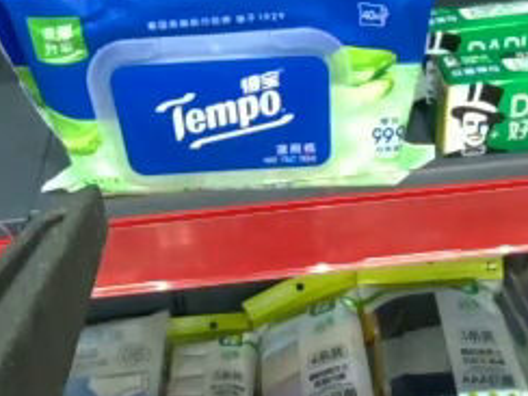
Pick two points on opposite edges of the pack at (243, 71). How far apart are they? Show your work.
Physical span ≈ 18.9 cm
Edges: (21, 84), (421, 62)
Span in the image = √((421 − 21)² + (84 − 62)²) = 401 px
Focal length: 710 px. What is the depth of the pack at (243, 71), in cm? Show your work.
Distance = focal length × physical span ÷ span in the image = 710 × 18.9 ÷ 401 = 33.5 cm
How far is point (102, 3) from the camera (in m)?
0.302
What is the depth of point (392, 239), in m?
0.401
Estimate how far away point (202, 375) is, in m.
0.745
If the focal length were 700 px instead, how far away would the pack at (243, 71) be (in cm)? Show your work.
Distance = focal length × physical span ÷ span in the image = 700 × 18.9 ÷ 401 = 33.0 cm
